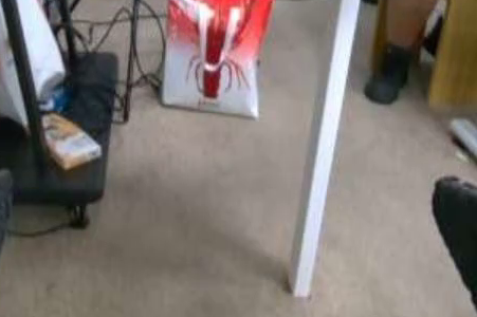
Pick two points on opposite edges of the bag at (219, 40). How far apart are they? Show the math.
Real span ≈ 26.2 cm
Edges: (169, 33), (261, 46)
Span in the image = sqrt((261 - 169)^2 + (46 - 33)^2) = 93 px
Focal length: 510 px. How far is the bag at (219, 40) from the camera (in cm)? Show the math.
Depth = focal length * real span / span in the image = 510 * 26.2 / 93 = 143.7 cm
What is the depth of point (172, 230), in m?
1.08
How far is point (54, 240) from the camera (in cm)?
102.3
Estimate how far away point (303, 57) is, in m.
1.95
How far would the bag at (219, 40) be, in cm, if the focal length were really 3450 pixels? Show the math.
Depth = focal length * real span / span in the image = 3450 * 26.2 / 93 = 971.9 cm
